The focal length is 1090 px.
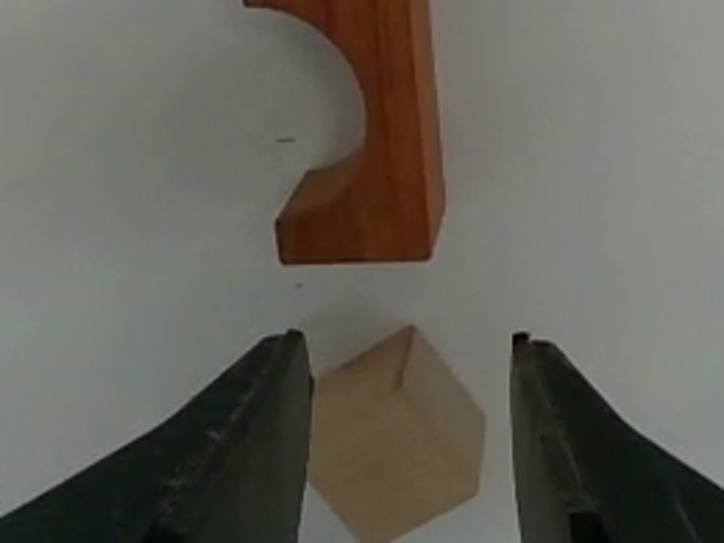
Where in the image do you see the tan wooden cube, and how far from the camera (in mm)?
(396, 441), 226 mm

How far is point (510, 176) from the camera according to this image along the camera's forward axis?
0.23 metres

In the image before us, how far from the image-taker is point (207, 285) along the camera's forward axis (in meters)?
0.25

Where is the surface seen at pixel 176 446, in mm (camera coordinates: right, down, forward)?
(-17, 16, 104)

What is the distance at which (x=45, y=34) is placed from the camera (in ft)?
0.76

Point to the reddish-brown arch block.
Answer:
(360, 98)

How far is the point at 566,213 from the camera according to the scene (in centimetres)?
22.9

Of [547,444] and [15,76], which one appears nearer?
[547,444]

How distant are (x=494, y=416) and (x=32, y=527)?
17.6cm

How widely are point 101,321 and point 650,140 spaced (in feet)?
0.43

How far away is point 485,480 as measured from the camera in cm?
25.9

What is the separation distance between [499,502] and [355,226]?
89mm

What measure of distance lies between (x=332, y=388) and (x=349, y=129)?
0.06 metres

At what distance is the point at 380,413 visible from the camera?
225mm

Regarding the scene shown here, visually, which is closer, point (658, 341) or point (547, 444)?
point (547, 444)

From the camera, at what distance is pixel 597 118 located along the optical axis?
0.720 feet

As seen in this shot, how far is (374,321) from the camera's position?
0.811ft

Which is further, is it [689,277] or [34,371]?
[34,371]

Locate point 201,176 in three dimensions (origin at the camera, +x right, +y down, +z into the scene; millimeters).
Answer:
(-34, -21, 240)
